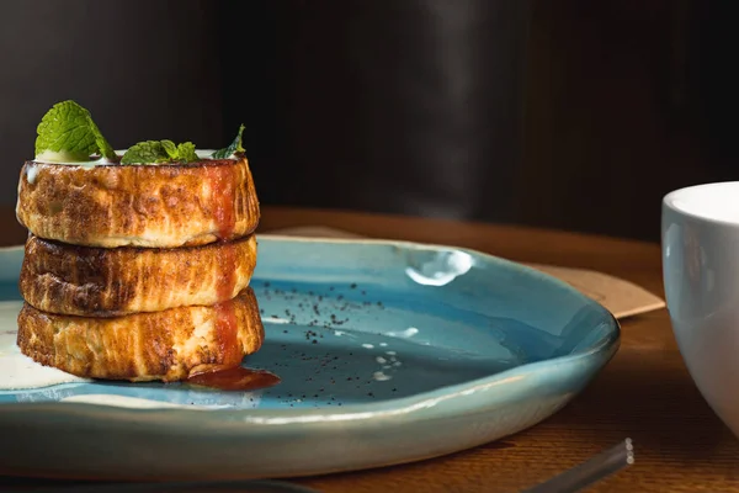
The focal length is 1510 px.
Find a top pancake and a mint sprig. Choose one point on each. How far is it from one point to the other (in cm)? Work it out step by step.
Top pancake: pixel (139, 202), depth ~ 46.3 cm
Mint sprig: pixel (72, 133), depth ~ 48.2 cm
Offset in the image plane ~ 3.3 cm
Depth offset = 48.2 - 46.3 = 1.9 cm
Total distance = sqrt(offset in the image plane**2 + depth offset**2) = sqrt(3.3**2 + 1.9**2) = 3.8 cm
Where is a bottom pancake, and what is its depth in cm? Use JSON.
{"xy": [145, 342], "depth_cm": 47.1}
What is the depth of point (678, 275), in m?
0.386
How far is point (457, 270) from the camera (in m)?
0.544
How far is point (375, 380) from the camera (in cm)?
46.5
